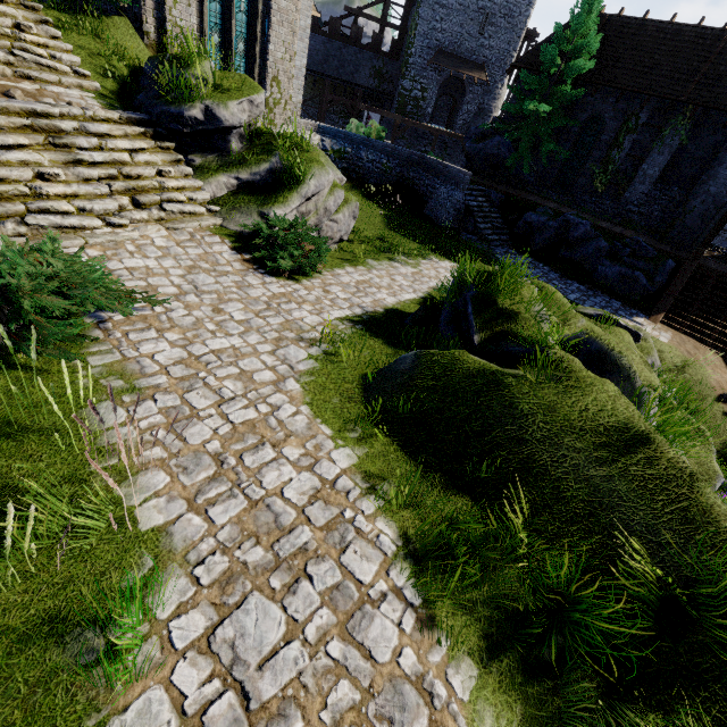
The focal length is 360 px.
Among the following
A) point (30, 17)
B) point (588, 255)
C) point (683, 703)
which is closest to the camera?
point (683, 703)

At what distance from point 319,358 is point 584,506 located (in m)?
4.17

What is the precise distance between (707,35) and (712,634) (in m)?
27.9

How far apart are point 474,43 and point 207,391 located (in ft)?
139

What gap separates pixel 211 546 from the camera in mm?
3223

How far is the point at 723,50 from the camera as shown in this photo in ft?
58.6

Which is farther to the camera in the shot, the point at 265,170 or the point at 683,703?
the point at 265,170

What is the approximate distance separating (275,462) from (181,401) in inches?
57.6

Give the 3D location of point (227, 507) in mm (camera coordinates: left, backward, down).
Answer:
(1329, -3559, 1407)

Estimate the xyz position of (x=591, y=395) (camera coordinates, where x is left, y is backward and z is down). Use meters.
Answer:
(-3.12, -4.97, 0.44)

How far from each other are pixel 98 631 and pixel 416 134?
42787 mm

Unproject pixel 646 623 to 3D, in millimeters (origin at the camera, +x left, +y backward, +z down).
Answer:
(-2609, -3346, 2389)

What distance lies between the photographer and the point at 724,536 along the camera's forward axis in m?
3.62

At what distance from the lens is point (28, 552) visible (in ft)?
9.26

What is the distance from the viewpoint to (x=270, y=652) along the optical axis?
273 centimetres

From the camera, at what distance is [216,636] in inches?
107

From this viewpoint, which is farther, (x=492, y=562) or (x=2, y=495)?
(x=492, y=562)

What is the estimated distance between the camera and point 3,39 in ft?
26.2

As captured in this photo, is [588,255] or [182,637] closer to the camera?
[182,637]

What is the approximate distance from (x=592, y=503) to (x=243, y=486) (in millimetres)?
3790

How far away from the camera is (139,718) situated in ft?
7.58

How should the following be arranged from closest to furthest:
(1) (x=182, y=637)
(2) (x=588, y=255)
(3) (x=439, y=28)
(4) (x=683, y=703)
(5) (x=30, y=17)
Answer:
(1) (x=182, y=637) → (4) (x=683, y=703) → (5) (x=30, y=17) → (2) (x=588, y=255) → (3) (x=439, y=28)

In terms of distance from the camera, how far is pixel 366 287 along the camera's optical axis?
9.41 meters
